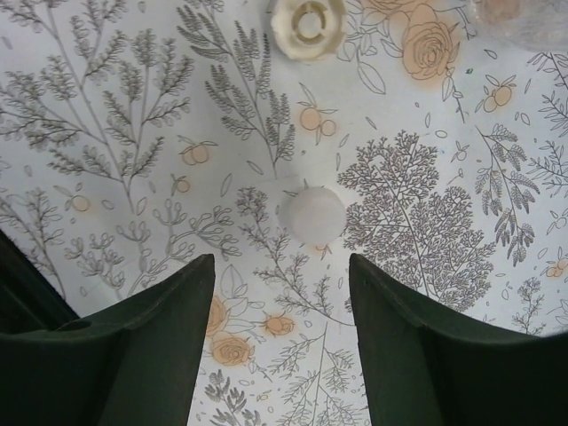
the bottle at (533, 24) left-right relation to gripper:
Right
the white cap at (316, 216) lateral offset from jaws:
0.02 m right
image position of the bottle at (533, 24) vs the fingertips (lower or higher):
Higher
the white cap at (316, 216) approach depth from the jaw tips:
0.05 m
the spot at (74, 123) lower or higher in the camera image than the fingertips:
Higher
